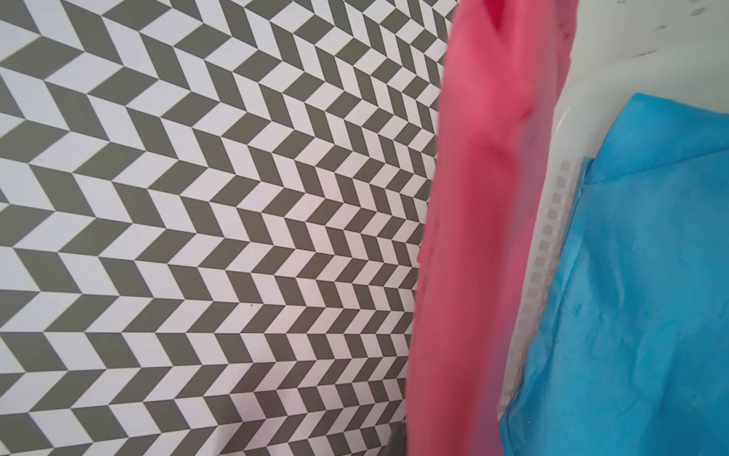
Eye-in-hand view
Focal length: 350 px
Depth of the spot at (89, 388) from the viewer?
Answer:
It's about 26.0 cm away.
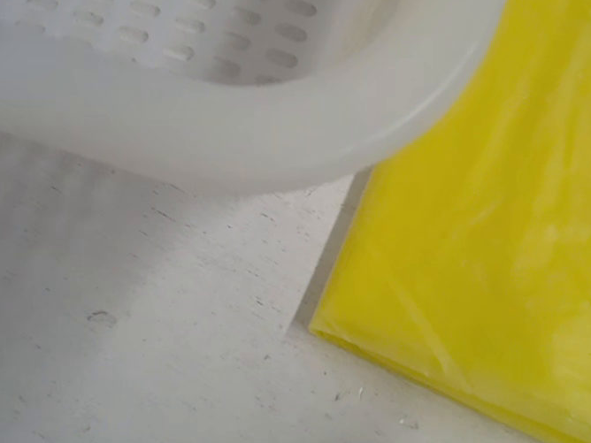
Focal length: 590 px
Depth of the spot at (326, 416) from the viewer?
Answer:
It's about 16.6 cm away.
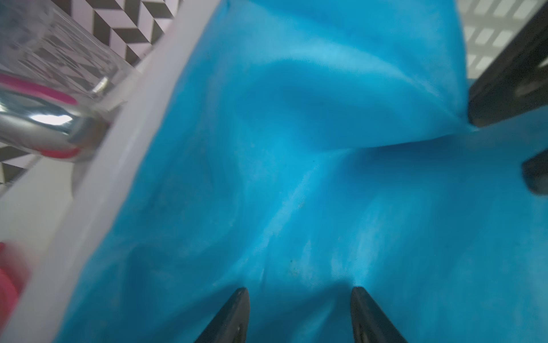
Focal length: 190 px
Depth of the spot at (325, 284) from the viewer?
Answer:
It's about 10.7 cm away.
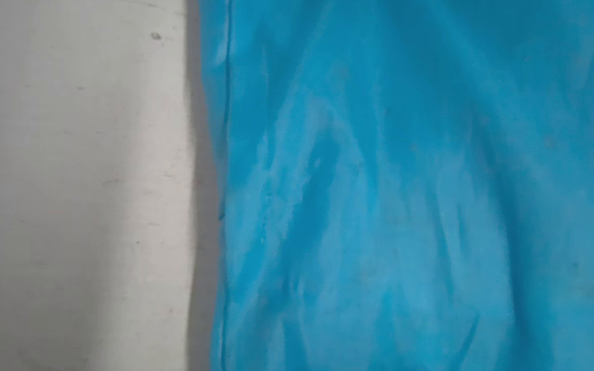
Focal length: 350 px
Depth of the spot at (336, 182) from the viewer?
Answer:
It's about 9.2 cm away.
